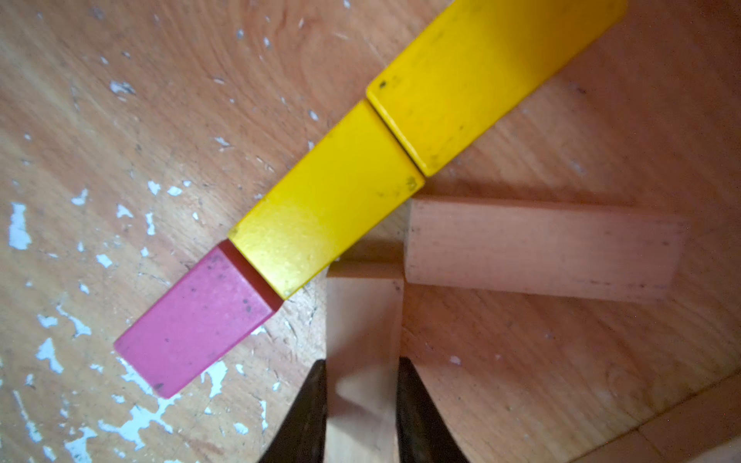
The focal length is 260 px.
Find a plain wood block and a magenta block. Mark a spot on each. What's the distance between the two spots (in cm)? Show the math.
Plain wood block: at (363, 317), depth ≈ 8.4 cm
Magenta block: at (192, 325), depth ≈ 8.9 cm
Difference in the image plane ≈ 5.9 cm
Depth difference = 8.9 − 8.4 = 0.5 cm
Straight-line distance = √(difference in the image plane² + depth difference²) = √(5.9² + 0.5²) = 5.9 cm
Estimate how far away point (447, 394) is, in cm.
10.4
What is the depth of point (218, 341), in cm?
9.0
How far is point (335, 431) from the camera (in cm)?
9.2
